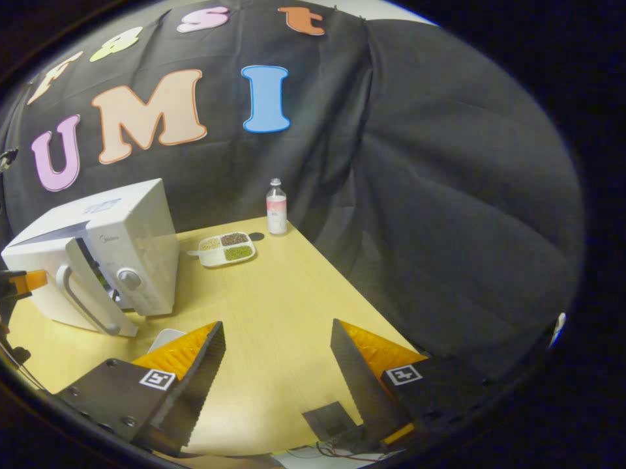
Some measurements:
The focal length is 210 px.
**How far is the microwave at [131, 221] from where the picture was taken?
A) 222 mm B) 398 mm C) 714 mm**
A

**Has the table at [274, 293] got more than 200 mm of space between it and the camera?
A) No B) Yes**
B

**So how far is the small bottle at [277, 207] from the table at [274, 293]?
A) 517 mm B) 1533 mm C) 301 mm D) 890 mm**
C

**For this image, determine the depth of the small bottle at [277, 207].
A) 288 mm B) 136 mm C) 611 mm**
C

